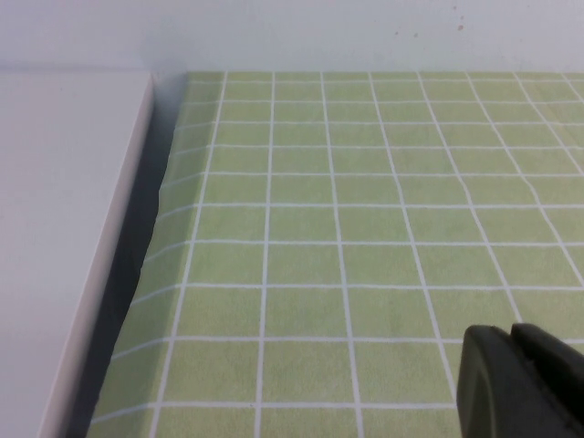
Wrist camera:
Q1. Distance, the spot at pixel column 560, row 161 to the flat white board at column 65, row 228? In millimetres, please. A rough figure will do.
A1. 360mm

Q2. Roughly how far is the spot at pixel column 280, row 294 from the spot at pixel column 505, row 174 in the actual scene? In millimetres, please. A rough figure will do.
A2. 203mm

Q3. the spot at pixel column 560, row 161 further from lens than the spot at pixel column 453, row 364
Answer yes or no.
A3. yes

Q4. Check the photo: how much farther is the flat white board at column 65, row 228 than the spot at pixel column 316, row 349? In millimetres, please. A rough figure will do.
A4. 69mm

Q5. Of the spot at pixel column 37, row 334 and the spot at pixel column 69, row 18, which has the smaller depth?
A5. the spot at pixel column 37, row 334

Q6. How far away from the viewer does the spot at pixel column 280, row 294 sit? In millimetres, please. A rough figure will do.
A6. 310mm

